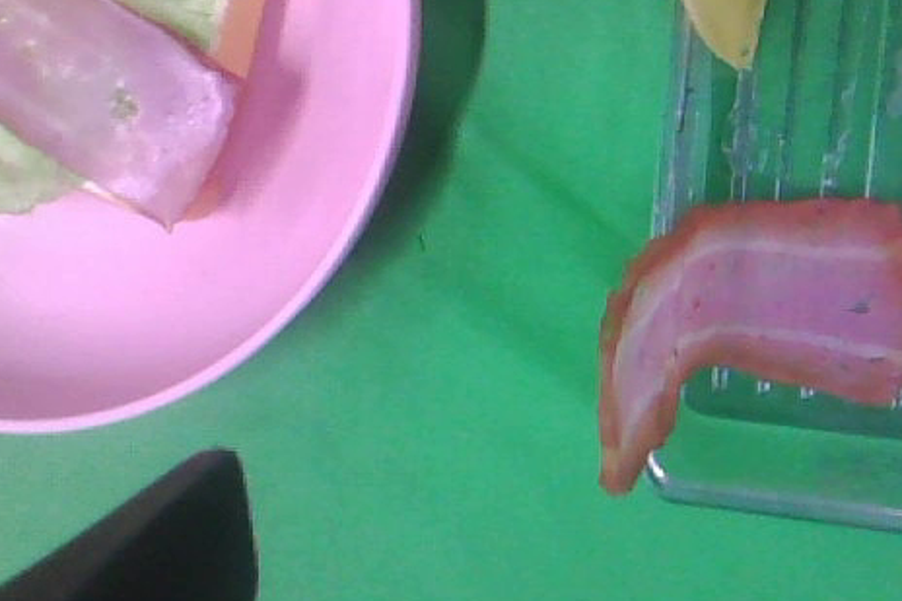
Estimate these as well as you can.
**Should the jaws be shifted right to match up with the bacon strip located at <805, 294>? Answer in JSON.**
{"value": true}

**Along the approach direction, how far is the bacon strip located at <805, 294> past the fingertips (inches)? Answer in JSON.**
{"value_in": 4.6}

